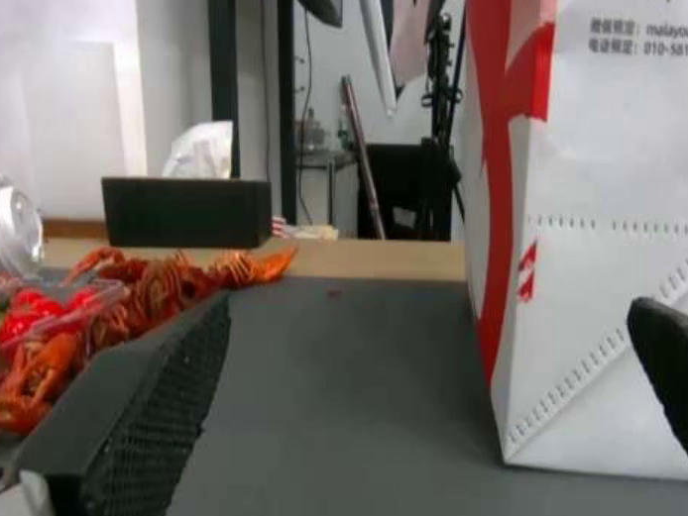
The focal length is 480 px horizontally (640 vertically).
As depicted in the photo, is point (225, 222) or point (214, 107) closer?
point (225, 222)

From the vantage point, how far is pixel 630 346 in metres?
0.215

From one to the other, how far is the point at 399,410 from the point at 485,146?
13.2 cm

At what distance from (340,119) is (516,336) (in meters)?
2.757

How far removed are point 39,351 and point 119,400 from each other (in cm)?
25.4

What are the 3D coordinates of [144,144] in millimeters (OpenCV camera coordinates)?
(-336, -144, 860)

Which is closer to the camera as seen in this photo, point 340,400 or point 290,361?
point 340,400

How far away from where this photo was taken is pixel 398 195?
2.843 meters

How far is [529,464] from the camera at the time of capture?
231mm

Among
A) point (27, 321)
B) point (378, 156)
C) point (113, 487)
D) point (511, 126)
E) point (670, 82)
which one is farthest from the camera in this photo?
point (378, 156)

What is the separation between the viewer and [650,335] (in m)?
0.109

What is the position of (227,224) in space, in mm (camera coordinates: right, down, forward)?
(-171, -37, 745)

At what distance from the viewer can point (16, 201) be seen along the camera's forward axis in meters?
0.557

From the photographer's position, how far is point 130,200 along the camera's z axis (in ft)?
2.462

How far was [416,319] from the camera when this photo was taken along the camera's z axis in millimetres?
450

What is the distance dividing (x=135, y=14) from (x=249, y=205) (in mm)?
320

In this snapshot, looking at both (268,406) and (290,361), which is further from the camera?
(290,361)

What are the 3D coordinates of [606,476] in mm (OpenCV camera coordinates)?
(131, 82, 227)

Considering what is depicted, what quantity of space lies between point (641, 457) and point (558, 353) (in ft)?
0.189

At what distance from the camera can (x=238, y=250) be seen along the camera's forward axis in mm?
757

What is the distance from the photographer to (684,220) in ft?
0.670

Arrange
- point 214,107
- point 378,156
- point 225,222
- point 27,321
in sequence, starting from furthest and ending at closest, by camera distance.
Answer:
1. point 378,156
2. point 214,107
3. point 225,222
4. point 27,321

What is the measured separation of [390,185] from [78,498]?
2.818 metres
